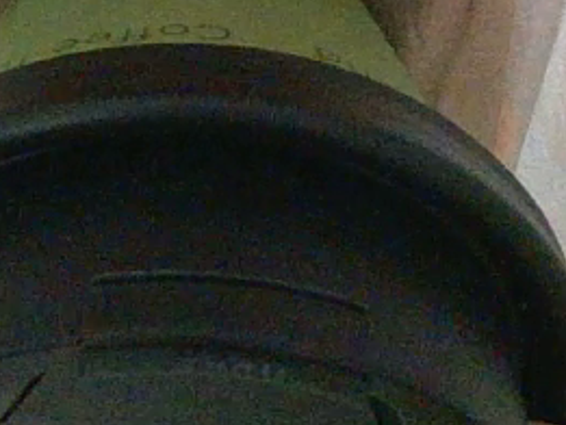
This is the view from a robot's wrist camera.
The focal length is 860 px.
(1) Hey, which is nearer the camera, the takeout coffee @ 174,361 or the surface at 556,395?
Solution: The takeout coffee @ 174,361
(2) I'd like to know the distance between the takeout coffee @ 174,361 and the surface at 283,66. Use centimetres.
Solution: 3 centimeters
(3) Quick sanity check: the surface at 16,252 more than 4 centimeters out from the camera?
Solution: Yes
